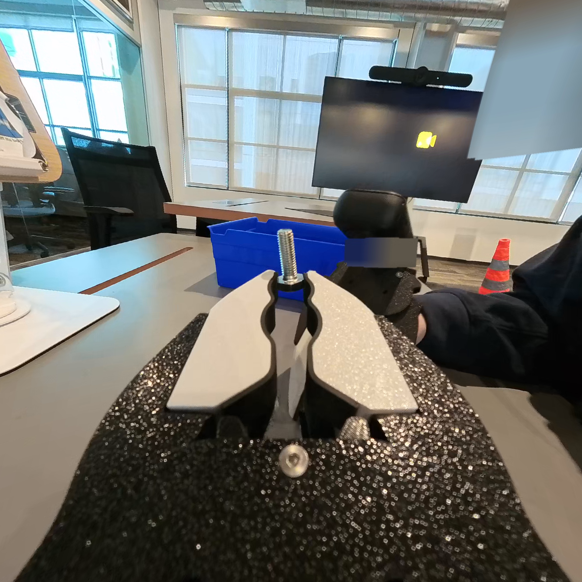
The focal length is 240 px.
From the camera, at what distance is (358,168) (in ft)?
8.509

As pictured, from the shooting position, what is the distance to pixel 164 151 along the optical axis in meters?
3.775

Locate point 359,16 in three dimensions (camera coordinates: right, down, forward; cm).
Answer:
(79.4, -317.6, 282.6)

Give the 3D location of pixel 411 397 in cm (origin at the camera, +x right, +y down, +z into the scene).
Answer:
(3.3, 2.9, 6.6)

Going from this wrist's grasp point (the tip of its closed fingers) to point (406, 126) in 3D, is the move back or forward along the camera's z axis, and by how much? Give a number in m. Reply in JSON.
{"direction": "forward", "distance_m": 2.294}

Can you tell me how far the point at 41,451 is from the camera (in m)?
0.154

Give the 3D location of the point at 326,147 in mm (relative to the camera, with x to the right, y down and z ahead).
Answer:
(368, -1492, 2543)

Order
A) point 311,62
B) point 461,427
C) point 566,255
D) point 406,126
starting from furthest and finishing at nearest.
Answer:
point 311,62, point 406,126, point 566,255, point 461,427

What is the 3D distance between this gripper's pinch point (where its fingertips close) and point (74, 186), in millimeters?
3938

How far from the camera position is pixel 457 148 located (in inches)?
97.52

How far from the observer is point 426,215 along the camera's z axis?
150.90 inches

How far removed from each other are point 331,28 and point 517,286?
4.374 meters

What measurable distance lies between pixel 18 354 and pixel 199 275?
0.274 m

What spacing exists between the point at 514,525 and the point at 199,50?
16.298 ft

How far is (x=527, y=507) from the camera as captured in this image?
0.152 meters

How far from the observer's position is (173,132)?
3755mm

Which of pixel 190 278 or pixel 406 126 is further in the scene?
pixel 406 126

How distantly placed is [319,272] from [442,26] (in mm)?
4444

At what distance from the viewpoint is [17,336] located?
24.9cm

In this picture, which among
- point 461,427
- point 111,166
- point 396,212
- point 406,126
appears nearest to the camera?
point 461,427

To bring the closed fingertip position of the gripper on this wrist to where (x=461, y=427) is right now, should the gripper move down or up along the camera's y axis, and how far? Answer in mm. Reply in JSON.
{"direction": "down", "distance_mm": 42}

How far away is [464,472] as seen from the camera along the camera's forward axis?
0.169 feet

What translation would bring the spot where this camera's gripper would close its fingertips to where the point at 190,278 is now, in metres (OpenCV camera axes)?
(-0.188, -0.015, 0.314)

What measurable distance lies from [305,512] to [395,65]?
4.590 meters

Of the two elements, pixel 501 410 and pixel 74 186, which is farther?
pixel 74 186

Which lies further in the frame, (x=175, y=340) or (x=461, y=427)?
(x=175, y=340)

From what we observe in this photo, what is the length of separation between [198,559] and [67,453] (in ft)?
0.600
